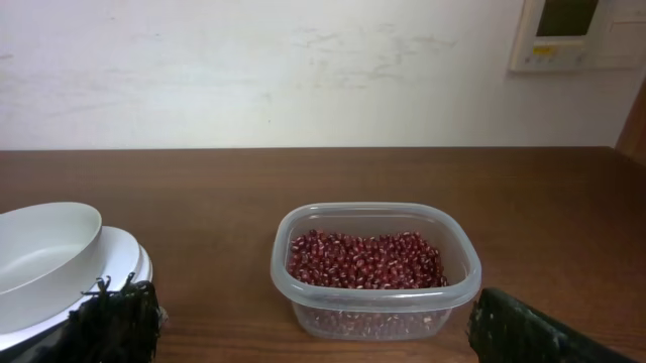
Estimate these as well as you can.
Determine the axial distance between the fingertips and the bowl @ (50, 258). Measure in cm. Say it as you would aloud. seventeen centimetres
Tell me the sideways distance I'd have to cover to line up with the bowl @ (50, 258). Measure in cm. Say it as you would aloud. left twenty-five centimetres
